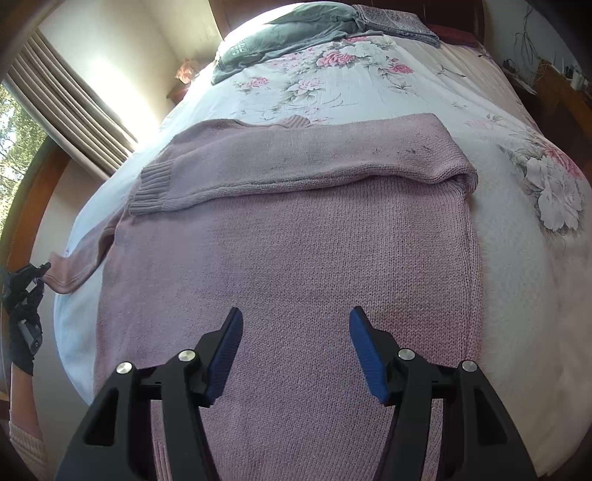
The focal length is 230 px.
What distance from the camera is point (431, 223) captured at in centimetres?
14.7

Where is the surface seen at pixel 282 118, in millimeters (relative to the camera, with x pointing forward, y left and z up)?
(508, 35, 341)

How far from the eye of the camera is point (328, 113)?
464 millimetres

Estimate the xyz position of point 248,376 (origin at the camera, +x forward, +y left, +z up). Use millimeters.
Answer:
(148, 36, -94)

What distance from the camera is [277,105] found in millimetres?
569

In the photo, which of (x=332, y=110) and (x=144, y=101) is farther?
(x=144, y=101)

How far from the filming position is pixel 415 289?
0.419 ft

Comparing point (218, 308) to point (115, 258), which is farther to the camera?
point (115, 258)

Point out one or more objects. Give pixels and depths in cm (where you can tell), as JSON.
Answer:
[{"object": "black glove", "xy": [22, 344]}, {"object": "grey shirt", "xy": [281, 40]}, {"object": "bed", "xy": [518, 259]}, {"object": "curtain", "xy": [70, 99]}, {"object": "folded purple cloth", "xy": [396, 22]}, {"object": "sweater", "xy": [289, 259], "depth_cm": 17.3}]

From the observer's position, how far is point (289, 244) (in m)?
0.177

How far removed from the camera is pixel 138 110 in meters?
0.994

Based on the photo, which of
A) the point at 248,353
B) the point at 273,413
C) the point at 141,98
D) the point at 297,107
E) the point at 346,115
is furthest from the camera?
the point at 141,98

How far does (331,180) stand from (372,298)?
0.105 m

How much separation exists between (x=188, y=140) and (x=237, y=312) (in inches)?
13.15

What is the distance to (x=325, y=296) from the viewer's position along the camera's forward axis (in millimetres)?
151

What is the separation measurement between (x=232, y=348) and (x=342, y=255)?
0.099 meters

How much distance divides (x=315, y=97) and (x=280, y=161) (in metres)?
0.477

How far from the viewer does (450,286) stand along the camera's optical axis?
0.392 feet
